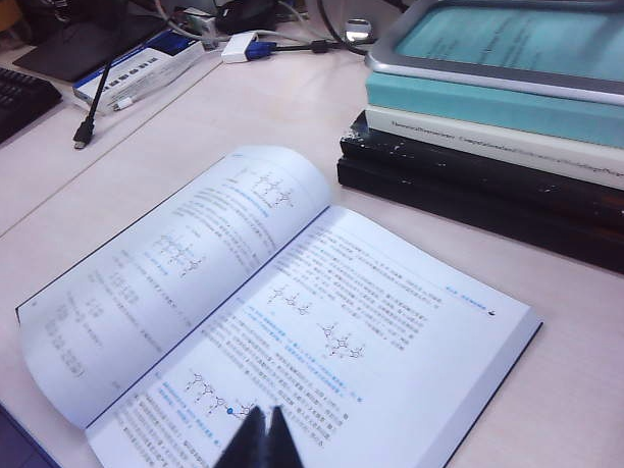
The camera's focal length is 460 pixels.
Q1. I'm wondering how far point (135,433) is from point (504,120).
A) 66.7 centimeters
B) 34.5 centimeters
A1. B)

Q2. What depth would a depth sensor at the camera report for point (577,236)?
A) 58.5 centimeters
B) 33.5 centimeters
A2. B)

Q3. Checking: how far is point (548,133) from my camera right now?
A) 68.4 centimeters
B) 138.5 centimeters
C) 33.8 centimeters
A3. C)

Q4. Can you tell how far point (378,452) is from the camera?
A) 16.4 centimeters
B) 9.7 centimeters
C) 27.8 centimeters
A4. C)

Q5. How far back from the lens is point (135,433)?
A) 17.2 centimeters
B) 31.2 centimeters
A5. B)

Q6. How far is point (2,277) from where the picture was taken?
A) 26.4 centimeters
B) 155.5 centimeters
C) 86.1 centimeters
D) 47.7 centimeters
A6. D)

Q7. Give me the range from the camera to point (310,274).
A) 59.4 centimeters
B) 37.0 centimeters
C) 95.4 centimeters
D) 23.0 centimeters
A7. B)

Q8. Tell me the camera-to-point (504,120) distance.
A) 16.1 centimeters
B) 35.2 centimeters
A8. B)

